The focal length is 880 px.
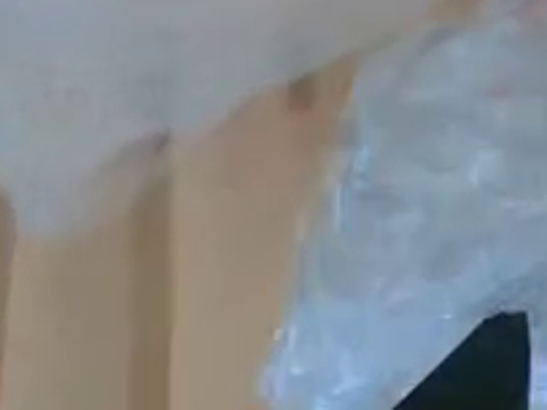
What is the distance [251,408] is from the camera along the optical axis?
237mm

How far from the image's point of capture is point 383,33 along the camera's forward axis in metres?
0.289

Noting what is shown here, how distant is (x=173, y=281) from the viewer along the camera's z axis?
0.259 m

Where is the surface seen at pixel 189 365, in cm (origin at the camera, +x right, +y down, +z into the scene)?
(-2.1, 4.3, 24.6)

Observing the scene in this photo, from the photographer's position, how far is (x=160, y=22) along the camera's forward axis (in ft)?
1.006

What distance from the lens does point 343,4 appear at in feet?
0.978

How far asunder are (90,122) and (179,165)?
0.033 m

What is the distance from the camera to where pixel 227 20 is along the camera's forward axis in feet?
0.993

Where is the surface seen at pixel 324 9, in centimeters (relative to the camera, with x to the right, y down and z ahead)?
(1.8, -6.6, 29.8)

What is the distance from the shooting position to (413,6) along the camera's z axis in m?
0.292

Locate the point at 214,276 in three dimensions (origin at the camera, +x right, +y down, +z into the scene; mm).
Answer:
(-15, 20, 257)

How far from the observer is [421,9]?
0.955 feet

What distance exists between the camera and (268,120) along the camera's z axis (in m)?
0.281
